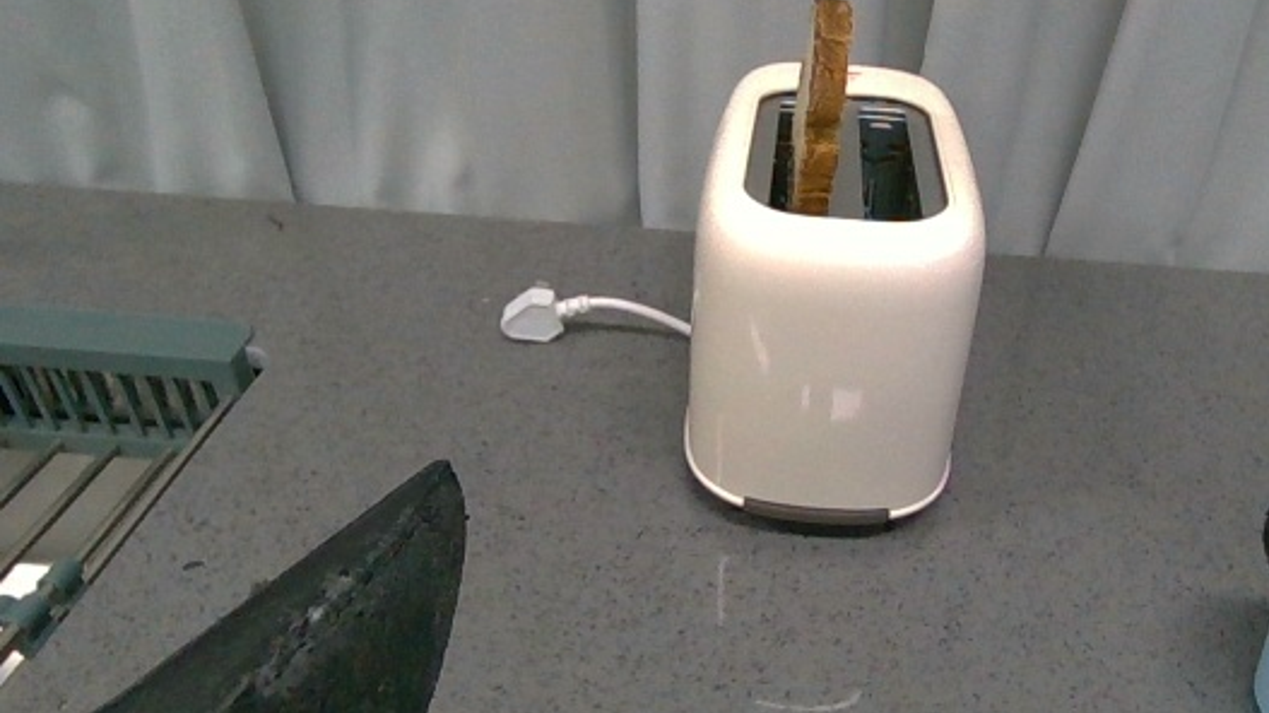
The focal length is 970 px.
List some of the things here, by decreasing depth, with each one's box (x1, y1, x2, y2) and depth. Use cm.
1. gray dish rack: [0, 306, 255, 679]; 60.6 cm
2. white toaster: [684, 63, 985, 525]; 41.7 cm

